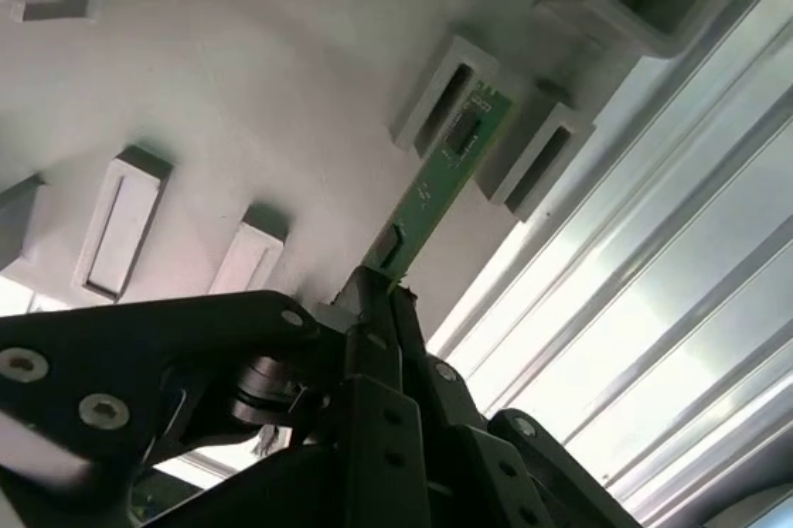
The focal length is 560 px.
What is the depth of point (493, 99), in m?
0.146
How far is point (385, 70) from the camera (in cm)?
18.1
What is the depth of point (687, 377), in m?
0.253
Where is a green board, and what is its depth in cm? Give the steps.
Position in the image: (455, 159)
Edges: (383, 272), (496, 91)
Size in the image = √((496 − 383)² + (272 − 91)²) = 213 px
Real size ≈ 5.6 cm
Distance from the camera = focal length × real size ÷ size in the image = 560 × 5.6 ÷ 213 = 14.7 cm
